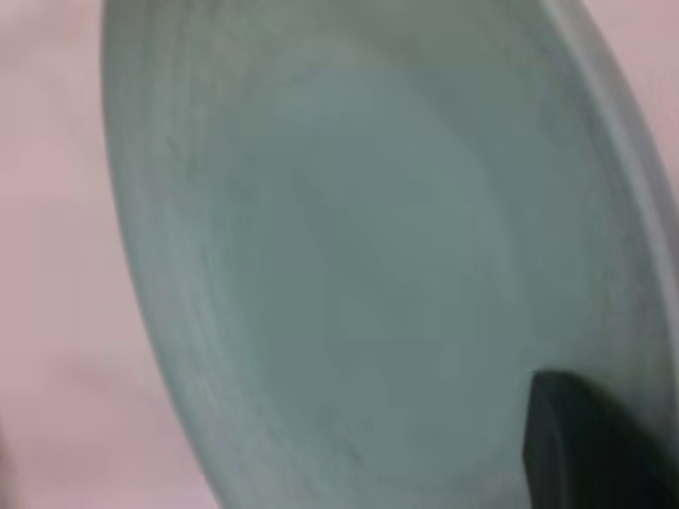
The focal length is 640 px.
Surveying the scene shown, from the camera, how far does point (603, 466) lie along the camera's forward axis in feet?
0.301

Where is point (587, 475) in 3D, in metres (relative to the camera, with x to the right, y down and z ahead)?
(0.035, 0.030, 0.089)

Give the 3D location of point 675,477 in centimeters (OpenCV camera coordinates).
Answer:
(5.4, 3.4, 10.2)

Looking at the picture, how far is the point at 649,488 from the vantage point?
0.284ft

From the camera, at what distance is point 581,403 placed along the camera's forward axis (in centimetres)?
10.9

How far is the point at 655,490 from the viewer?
0.087 m

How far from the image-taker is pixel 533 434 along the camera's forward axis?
4.76 inches

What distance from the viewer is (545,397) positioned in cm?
11.4

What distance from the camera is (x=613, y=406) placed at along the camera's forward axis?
118 mm

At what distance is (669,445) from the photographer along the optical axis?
106 millimetres

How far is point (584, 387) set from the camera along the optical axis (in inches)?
4.51
